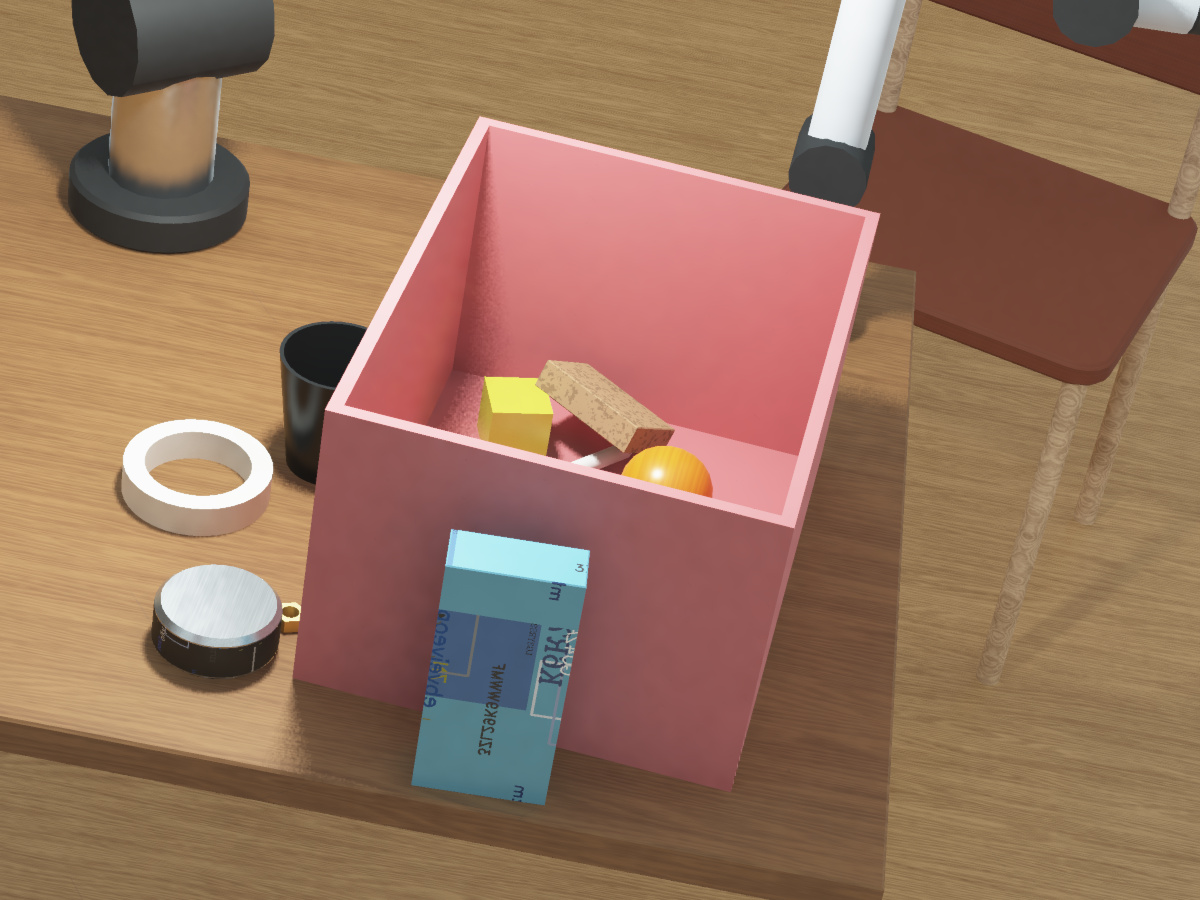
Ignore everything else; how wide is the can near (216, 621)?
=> 0.08 m
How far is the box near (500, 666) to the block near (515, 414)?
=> 0.37 m
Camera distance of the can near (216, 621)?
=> 1.97 m
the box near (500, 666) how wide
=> 0.09 m
